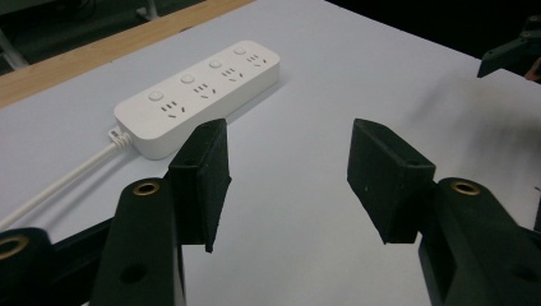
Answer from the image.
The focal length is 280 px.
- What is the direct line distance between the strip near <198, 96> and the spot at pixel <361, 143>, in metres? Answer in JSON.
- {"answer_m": 0.232}
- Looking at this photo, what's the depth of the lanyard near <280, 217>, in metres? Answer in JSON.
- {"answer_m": null}
